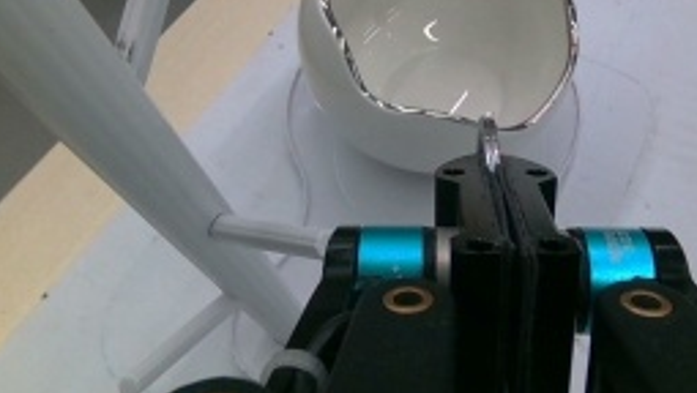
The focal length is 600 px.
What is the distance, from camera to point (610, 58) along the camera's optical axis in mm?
351

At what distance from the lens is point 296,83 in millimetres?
354

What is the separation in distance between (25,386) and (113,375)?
4.1 centimetres

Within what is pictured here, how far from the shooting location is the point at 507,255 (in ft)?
0.271

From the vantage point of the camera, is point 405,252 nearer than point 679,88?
Yes

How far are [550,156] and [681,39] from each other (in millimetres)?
135

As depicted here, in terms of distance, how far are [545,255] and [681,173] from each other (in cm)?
28.2

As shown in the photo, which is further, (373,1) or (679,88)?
(679,88)

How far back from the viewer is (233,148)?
349mm

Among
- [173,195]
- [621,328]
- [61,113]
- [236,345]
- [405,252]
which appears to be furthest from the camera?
[236,345]

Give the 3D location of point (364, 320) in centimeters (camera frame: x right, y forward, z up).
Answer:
(0.2, 7.0, -1.4)

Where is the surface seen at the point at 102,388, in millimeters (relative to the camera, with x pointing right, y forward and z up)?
(-115, 304, -92)

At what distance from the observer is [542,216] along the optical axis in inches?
3.57

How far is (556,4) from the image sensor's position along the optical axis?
0.281m

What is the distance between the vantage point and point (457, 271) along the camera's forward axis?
84 millimetres

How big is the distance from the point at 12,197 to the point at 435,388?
0.389 metres

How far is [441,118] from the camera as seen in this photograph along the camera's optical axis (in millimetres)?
240

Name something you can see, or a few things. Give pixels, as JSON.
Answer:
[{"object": "small ring", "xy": [487, 140]}]
